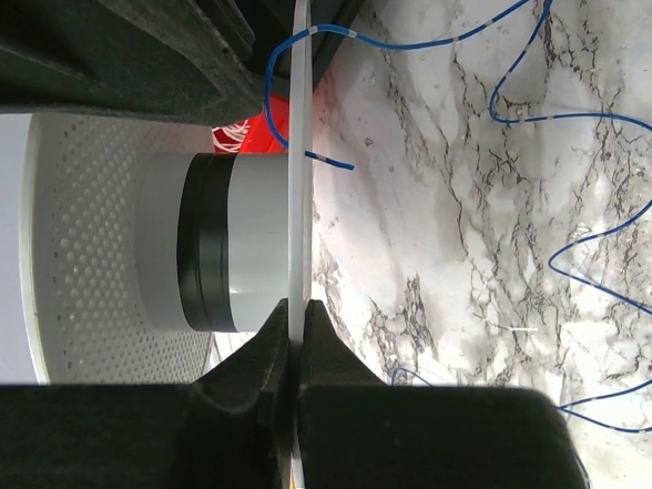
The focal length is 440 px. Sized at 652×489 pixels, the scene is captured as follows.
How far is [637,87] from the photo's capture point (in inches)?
7.78

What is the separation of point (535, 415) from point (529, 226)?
0.247m

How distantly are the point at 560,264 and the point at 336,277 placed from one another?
7.42 inches

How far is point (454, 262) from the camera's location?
0.299 meters

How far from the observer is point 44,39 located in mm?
75

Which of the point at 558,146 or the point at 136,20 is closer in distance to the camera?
the point at 136,20

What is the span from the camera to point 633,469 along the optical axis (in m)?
0.267

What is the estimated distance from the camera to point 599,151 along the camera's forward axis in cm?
21.7

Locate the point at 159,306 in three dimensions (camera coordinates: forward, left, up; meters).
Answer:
(0.171, 0.066, -0.025)

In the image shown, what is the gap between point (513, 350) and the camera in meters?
0.293

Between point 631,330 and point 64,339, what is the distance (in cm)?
27.1

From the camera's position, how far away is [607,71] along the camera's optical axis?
203mm

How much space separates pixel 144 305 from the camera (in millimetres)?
170

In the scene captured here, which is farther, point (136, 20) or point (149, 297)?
point (149, 297)

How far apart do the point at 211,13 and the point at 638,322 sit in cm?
25.5

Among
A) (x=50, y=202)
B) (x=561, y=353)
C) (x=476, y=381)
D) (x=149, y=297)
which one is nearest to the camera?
(x=50, y=202)

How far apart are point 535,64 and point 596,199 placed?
76mm

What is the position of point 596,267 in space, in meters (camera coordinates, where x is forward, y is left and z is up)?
(0.238, -0.149, -0.013)

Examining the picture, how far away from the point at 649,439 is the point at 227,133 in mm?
367

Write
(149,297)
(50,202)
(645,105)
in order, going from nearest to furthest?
1. (50,202)
2. (149,297)
3. (645,105)

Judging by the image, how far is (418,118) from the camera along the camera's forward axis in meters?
0.277

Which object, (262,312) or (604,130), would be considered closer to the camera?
(262,312)

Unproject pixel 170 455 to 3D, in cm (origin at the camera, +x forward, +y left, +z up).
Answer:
(3.2, 1.2, -1.6)
